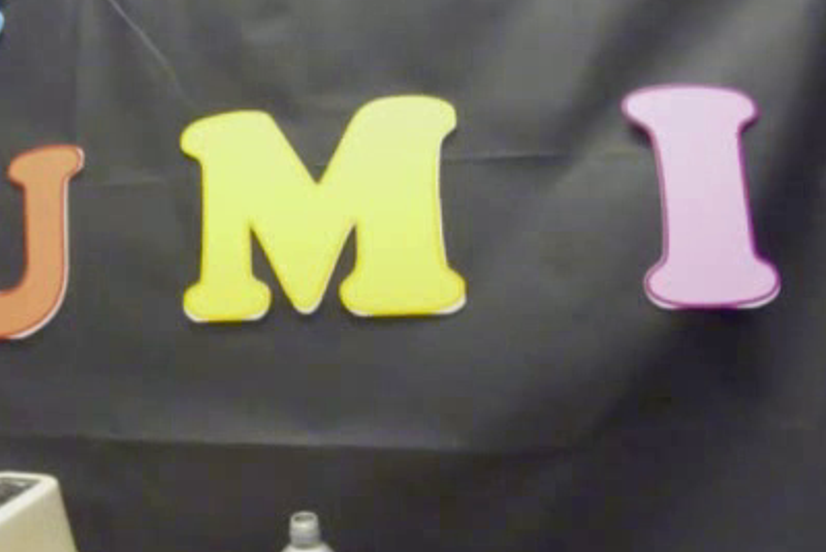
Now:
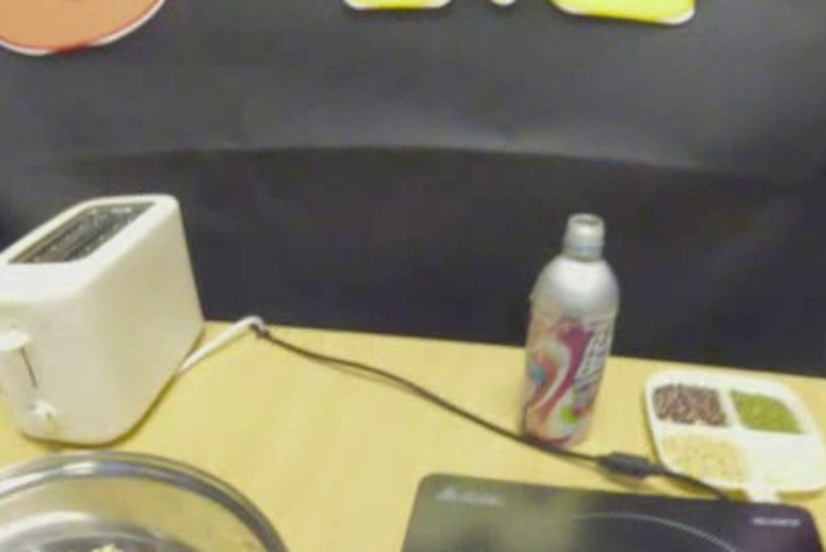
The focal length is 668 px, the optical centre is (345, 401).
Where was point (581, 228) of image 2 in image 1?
[299, 524]
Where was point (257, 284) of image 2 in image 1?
[130, 545]
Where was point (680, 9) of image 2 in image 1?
[453, 299]
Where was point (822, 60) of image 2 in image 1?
[587, 322]
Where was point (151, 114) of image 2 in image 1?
[52, 404]
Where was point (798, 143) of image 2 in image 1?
[571, 402]
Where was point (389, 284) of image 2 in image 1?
[232, 545]
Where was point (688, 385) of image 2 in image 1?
out of view
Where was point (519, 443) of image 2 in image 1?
out of view
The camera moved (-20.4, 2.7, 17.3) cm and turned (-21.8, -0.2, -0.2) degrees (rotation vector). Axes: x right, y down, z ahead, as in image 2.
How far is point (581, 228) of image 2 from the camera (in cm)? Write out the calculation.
Match in image 1: (299, 524)
Lens distortion: too large to triangulate
Estimated depth ≈ 42.7 cm
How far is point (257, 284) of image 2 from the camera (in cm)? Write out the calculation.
Match in image 1: (130, 545)
Lens distortion: too large to triangulate
Estimated depth ≈ 77.9 cm
